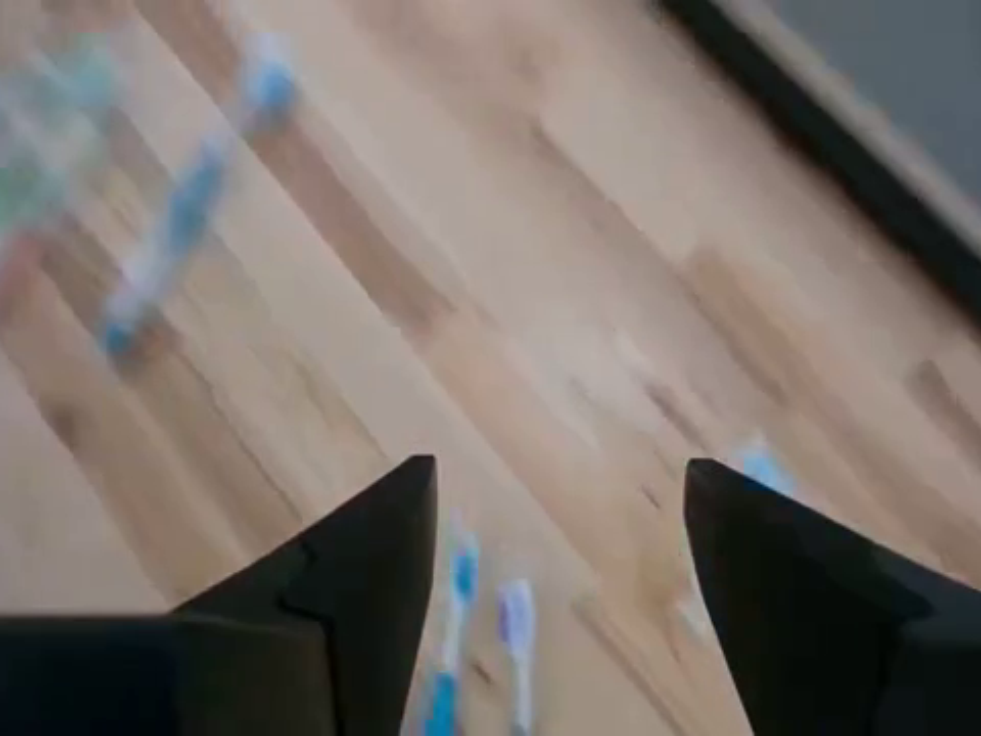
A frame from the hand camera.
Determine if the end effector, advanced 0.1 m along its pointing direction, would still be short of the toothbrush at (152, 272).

yep

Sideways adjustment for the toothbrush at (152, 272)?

left 0.20 m

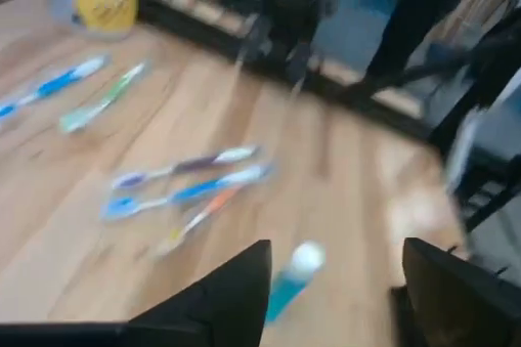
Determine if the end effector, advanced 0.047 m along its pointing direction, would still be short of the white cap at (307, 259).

yep

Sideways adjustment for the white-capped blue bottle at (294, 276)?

left 0.02 m

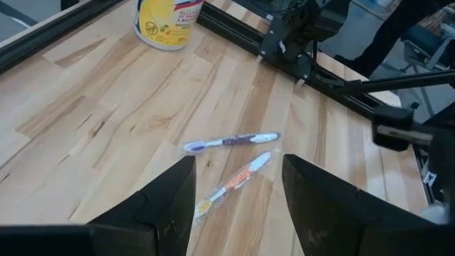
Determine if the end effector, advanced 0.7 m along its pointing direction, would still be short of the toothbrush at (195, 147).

nope

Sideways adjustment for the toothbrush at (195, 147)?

left 0.04 m

